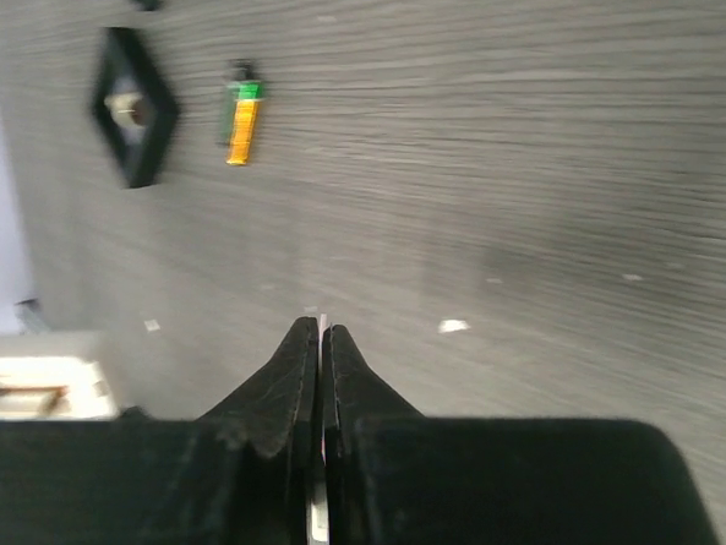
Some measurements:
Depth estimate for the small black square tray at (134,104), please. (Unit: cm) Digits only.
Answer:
30.9
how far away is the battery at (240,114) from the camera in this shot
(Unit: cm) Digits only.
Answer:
25.0
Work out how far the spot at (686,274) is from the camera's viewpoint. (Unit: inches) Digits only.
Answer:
5.9
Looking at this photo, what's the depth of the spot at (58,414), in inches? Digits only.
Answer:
7.7
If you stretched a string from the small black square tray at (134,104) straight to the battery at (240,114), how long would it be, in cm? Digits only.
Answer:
10.1
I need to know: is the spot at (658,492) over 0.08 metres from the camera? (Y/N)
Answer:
N.
